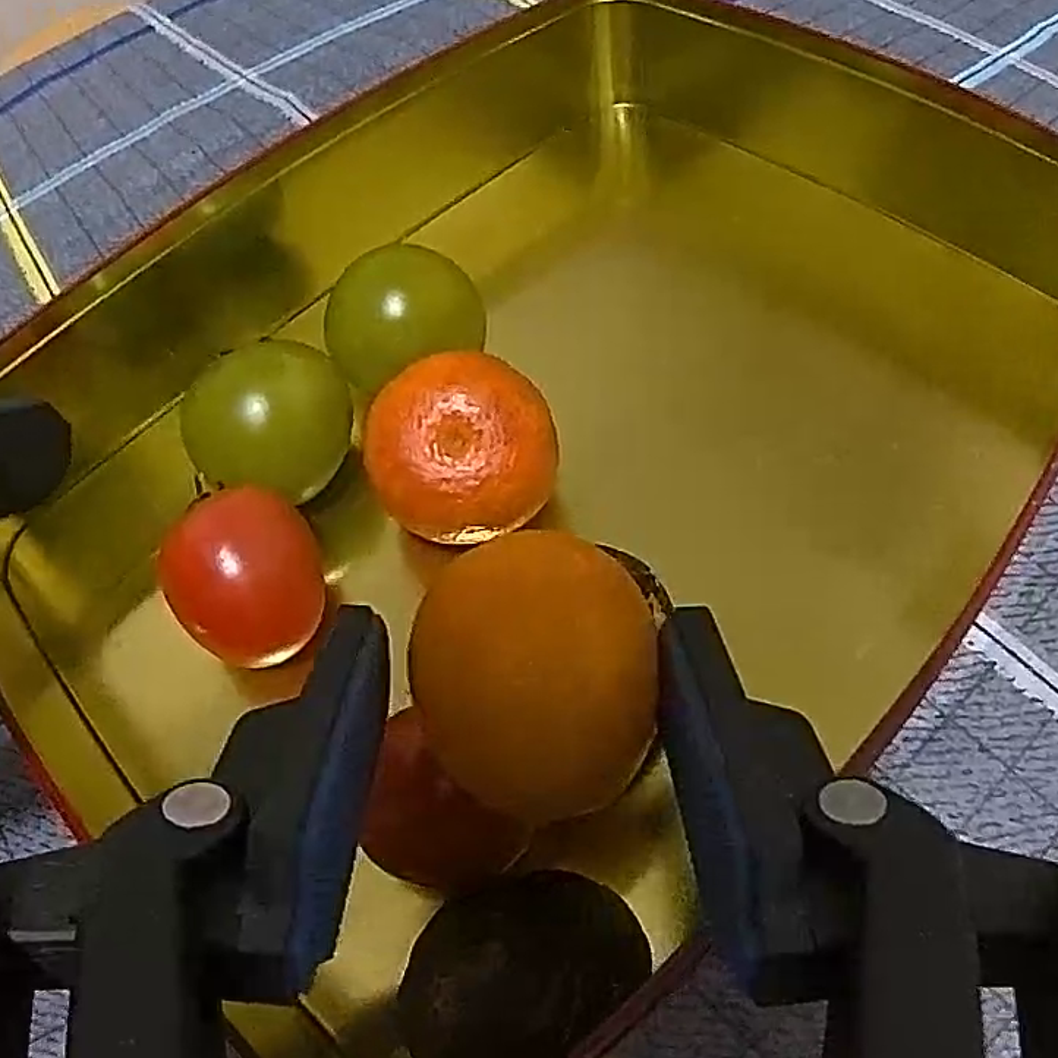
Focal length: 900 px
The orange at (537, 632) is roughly 2.9 cm across.
